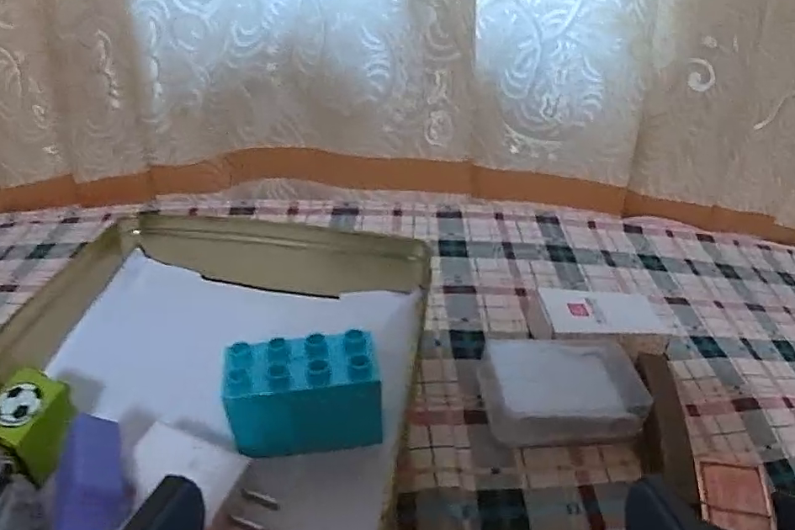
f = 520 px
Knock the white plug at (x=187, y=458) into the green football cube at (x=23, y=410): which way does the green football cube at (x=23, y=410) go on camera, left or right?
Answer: left
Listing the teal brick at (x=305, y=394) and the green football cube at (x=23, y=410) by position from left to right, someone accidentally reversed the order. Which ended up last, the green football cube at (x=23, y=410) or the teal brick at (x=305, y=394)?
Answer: the green football cube
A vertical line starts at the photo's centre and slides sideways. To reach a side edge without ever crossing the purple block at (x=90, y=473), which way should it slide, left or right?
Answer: right
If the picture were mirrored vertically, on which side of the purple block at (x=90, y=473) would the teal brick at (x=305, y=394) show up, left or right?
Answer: right
